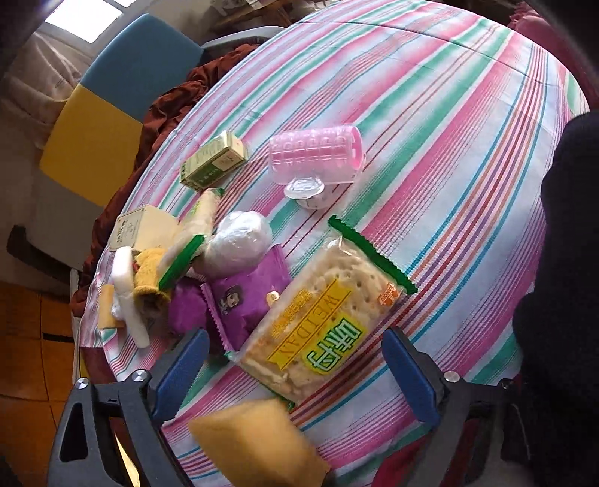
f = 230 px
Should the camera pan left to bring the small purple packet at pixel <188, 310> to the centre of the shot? yes
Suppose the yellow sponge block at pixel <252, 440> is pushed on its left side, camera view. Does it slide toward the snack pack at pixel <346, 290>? yes
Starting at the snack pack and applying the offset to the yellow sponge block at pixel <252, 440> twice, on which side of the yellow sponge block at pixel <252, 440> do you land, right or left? left
